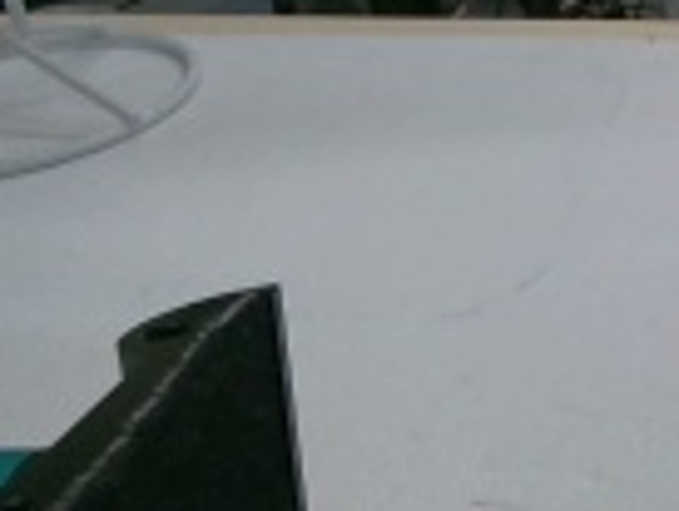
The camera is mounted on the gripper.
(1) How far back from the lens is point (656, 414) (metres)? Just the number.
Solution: 0.239
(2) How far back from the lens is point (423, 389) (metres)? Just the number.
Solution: 0.266
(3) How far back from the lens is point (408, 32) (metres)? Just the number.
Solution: 0.540
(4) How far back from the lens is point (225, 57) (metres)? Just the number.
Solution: 0.491
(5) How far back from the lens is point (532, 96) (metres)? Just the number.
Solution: 0.403
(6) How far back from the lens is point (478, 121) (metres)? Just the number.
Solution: 0.394
